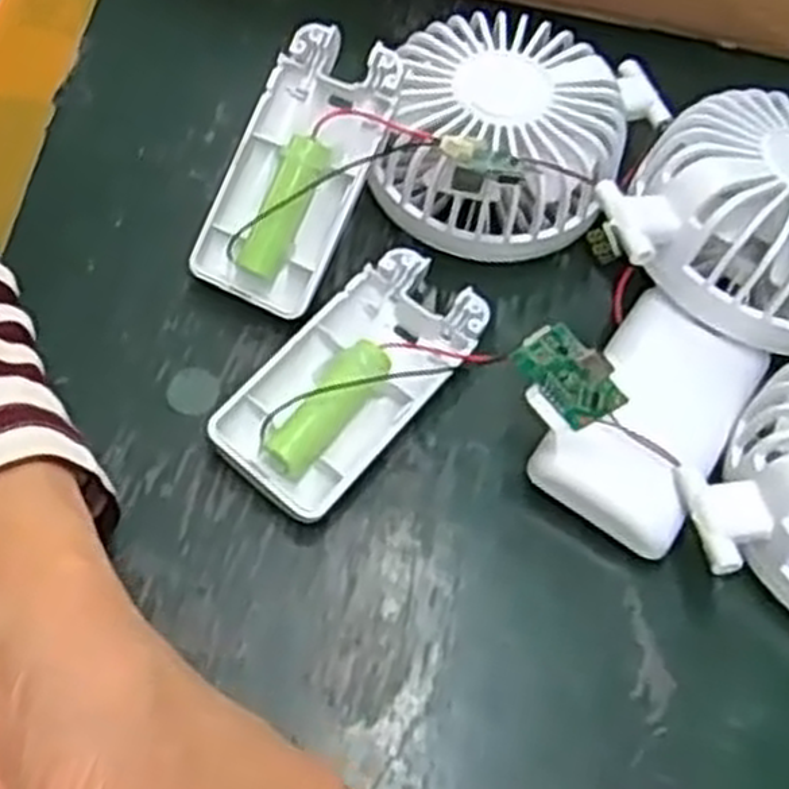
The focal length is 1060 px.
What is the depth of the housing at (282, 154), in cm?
36.1
